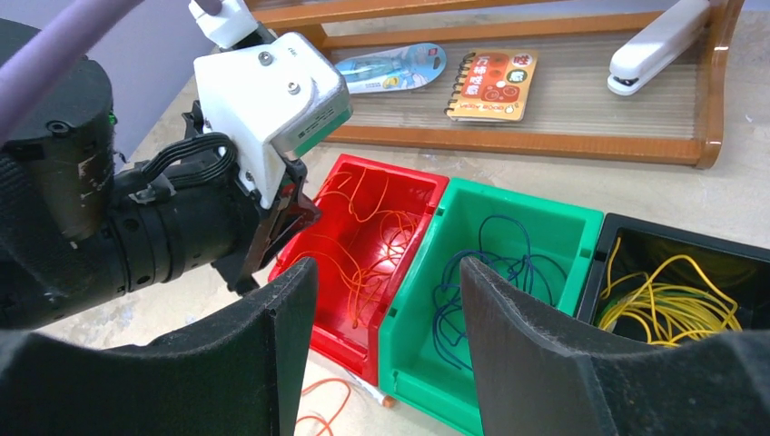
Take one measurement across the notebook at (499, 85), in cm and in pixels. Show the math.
Real size ≈ 8.3 cm
Edges: (453, 85), (529, 85)
Size in pixels = 529 - 453 = 76 px
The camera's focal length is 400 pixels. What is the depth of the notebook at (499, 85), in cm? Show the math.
Depth = focal length · real size / size in pixels = 400 · 8.3 / 76 = 43.7 cm
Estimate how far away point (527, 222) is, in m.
0.32
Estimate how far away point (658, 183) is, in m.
0.35
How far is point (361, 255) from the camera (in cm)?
42.0
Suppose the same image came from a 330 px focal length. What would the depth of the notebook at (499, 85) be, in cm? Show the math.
Depth = focal length · real size / size in pixels = 330 · 8.3 / 76 = 36.0 cm
